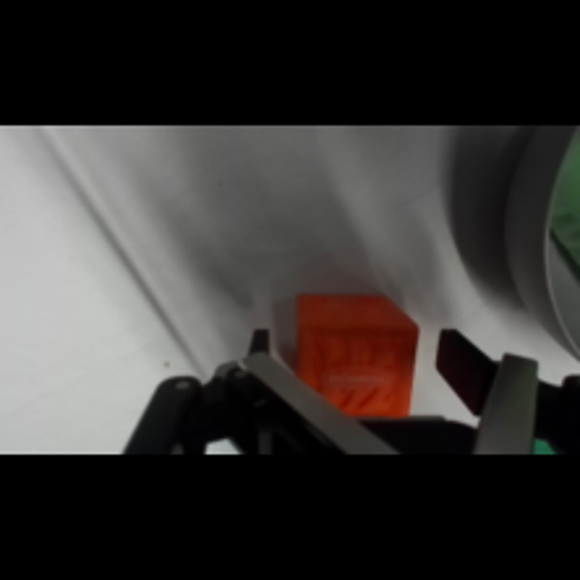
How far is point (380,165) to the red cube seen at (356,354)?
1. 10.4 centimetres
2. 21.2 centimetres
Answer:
1. 10.4 centimetres
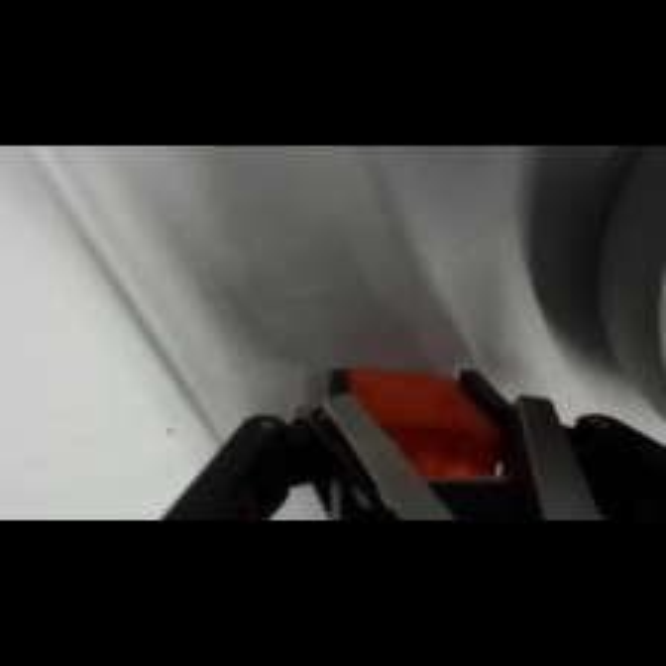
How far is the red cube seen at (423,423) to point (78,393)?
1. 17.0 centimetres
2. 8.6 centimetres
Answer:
1. 17.0 centimetres
